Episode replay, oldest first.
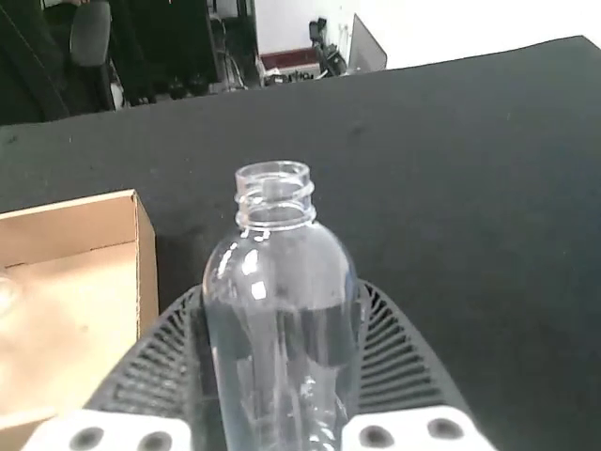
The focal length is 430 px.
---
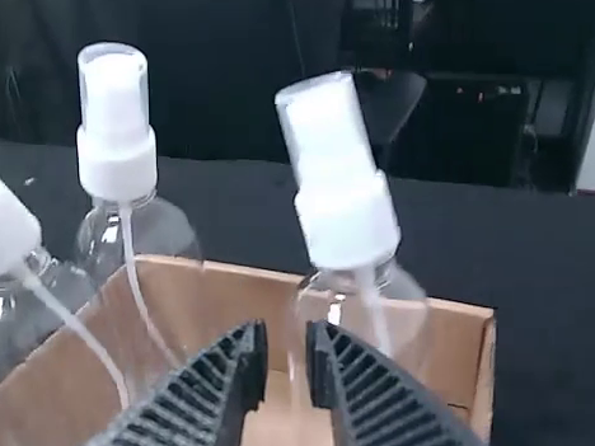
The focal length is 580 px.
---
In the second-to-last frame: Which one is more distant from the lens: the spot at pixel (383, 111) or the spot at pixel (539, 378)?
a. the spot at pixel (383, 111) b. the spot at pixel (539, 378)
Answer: a
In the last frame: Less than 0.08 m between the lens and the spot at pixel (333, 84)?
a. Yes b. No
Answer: b
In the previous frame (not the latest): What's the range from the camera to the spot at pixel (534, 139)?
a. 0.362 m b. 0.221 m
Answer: a
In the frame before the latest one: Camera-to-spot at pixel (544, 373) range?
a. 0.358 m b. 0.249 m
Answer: b
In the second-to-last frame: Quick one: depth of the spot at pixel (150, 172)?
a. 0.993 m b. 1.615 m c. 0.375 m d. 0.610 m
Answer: c
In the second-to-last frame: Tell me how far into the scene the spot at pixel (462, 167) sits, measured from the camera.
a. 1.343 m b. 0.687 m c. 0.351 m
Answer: c
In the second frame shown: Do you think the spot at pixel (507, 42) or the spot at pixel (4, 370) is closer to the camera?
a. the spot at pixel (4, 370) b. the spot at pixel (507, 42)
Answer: a
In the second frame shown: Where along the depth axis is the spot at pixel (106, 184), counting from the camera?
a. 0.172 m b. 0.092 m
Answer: a
